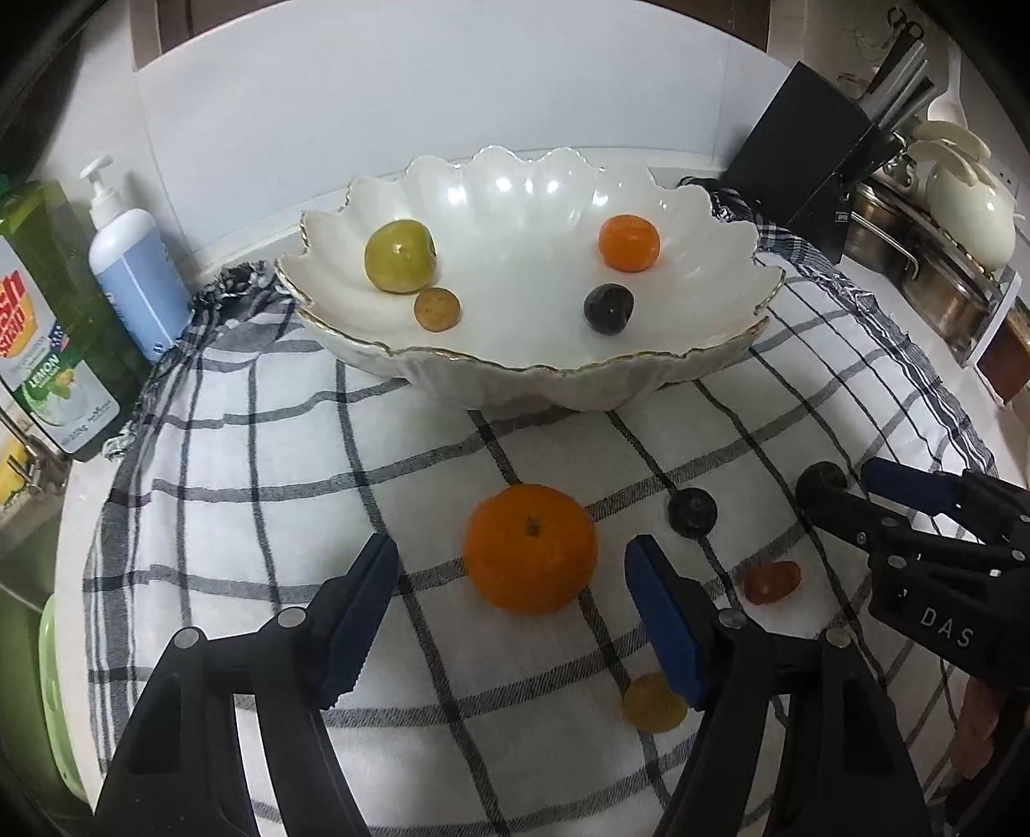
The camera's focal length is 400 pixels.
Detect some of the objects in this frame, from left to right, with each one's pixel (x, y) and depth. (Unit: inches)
yellow-green grape: [400, 256]; 8.5 in
small brown fruit: [436, 309]; 8.2 in
white scalloped bowl: [514, 237]; 11.2 in
small orange fruit: [529, 548]; 4.7 in
dark blueberry: [608, 308]; 8.0 in
small orange fruit: [627, 243]; 9.5 in
yellow-green grape: [649, 704]; 4.1 in
dark blueberry: [692, 512]; 5.9 in

